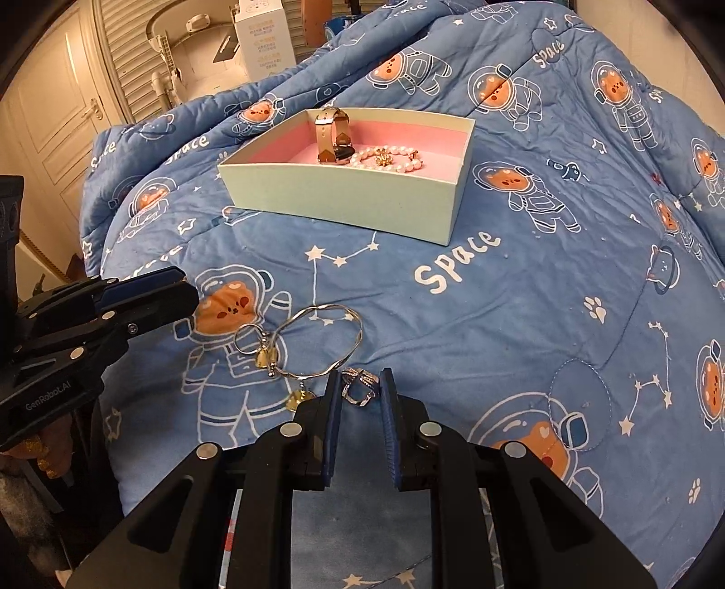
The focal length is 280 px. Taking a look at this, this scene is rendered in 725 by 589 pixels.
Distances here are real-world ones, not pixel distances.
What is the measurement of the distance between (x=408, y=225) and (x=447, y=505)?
6.37 inches

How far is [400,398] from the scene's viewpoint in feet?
0.33

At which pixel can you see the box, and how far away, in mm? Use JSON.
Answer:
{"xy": [344, 199], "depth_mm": 181}

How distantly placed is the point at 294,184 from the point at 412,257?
0.329 feet

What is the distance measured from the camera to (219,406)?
123mm

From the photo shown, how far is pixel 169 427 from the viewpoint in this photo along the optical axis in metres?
0.11

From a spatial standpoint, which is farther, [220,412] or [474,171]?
[474,171]

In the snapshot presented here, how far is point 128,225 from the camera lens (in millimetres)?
237

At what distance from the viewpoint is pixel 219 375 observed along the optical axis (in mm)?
136

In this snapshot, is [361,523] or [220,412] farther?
[220,412]

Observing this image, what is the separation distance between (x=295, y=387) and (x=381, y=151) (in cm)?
24.5

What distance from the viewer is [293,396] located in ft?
0.43

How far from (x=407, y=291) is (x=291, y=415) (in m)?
0.09

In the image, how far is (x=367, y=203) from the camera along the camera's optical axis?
17.6cm

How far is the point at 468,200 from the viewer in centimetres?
20.7

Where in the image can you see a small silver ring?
[357,387]

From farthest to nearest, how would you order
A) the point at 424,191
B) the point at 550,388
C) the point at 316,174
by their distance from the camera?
1. the point at 316,174
2. the point at 424,191
3. the point at 550,388

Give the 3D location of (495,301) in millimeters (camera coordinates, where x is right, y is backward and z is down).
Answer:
(78, -150, -2)

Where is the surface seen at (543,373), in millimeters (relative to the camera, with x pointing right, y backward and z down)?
(97, -123, 36)
